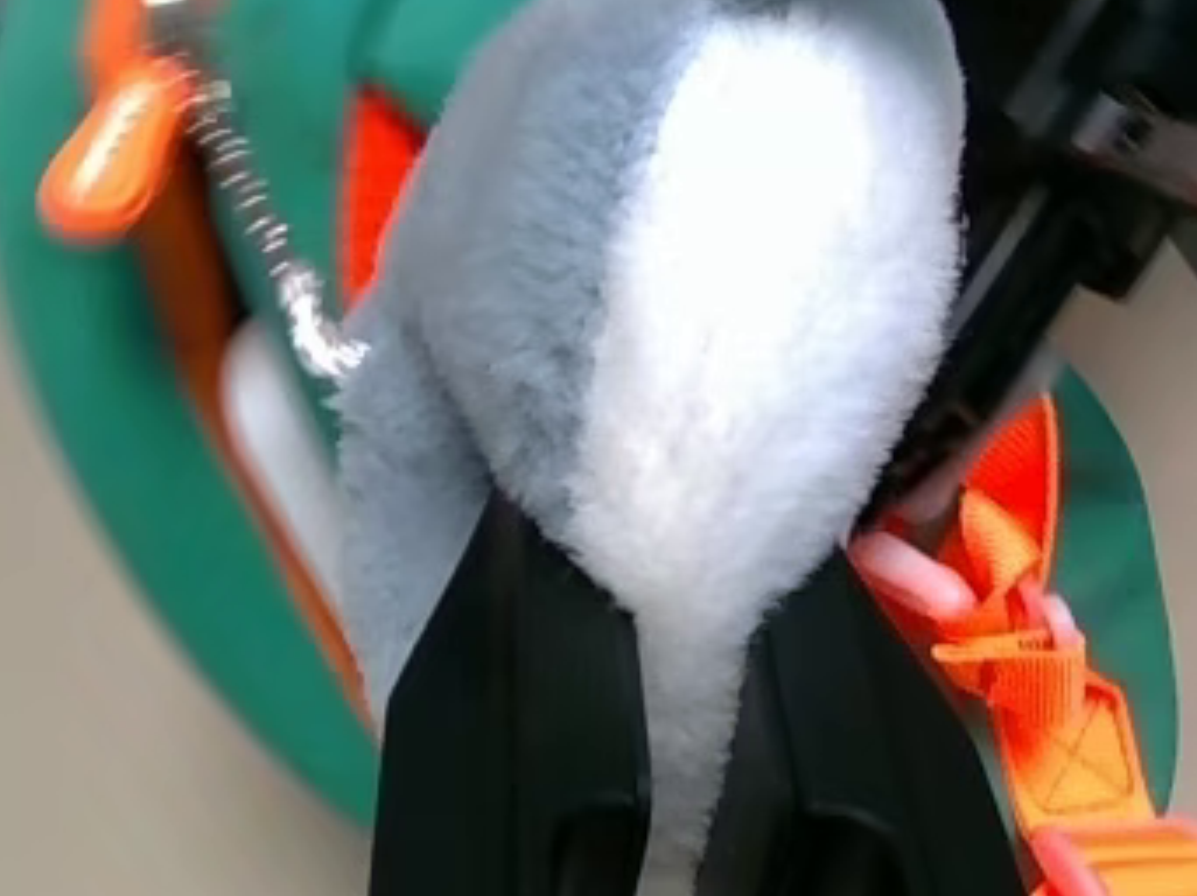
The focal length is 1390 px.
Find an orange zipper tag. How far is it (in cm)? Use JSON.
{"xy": [103, 180], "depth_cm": 18.4}
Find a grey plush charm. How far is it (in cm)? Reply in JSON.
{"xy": [656, 313], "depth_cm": 10.1}
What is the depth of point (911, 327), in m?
0.10
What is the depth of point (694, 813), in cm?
10.3
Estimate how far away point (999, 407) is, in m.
0.24
